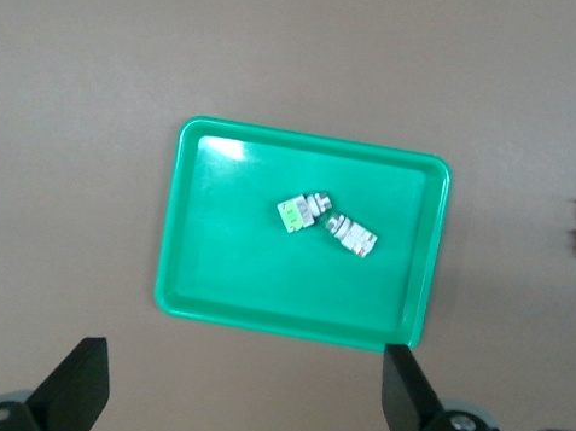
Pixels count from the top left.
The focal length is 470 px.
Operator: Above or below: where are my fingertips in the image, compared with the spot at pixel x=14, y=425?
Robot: The fingertips appear above the spot at pixel x=14, y=425 in the image.
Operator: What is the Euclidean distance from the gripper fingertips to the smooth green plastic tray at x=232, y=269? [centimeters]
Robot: Around 44.7 cm, I'd say.
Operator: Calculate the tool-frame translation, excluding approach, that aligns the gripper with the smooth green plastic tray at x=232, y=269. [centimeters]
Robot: The gripper should go 4.6 cm to the left and 7.5 cm down.
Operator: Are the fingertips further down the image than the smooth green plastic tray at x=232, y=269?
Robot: Yes.
